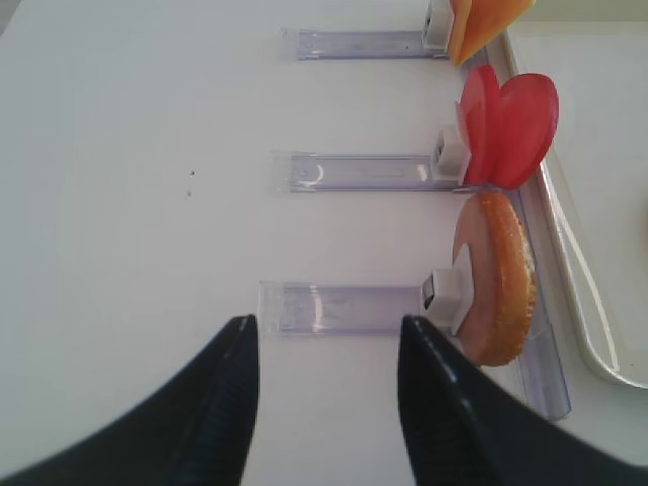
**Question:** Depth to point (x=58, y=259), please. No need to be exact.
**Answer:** 35 cm.

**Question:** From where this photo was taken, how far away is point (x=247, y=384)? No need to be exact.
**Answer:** 10 cm.

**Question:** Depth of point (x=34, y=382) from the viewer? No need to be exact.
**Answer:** 31 cm.

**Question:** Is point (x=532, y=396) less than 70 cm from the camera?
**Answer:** Yes.

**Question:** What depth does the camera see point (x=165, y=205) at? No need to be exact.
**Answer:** 37 cm.

